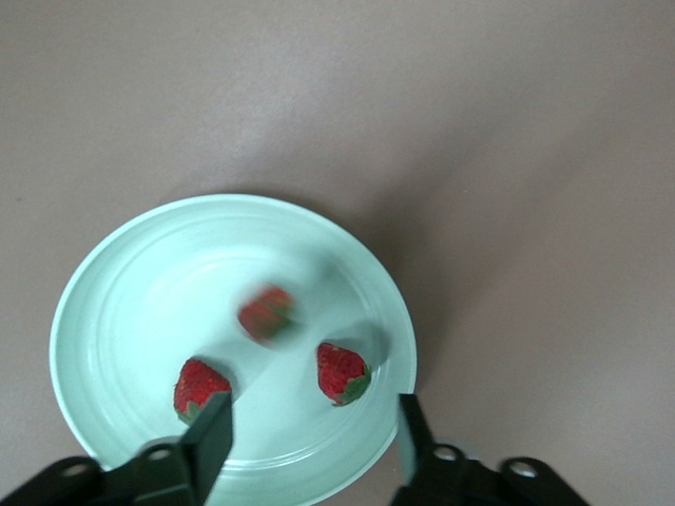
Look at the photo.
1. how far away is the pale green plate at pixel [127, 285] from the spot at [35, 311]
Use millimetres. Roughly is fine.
62 millimetres.
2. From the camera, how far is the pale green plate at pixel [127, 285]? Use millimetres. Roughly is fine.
223 millimetres.
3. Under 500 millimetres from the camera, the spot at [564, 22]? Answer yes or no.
Yes.
